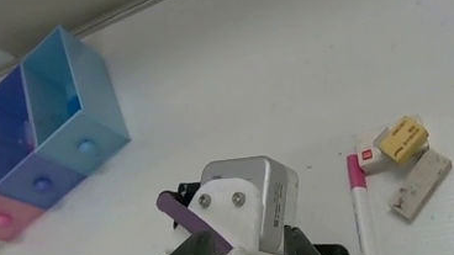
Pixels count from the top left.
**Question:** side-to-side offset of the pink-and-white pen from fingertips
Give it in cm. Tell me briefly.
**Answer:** Something like 8.4 cm right.

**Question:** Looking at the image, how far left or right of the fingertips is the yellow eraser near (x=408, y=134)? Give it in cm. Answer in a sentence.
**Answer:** My estimate is 11.4 cm right.

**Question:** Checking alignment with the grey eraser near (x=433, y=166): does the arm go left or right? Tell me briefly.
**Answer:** My answer: right.

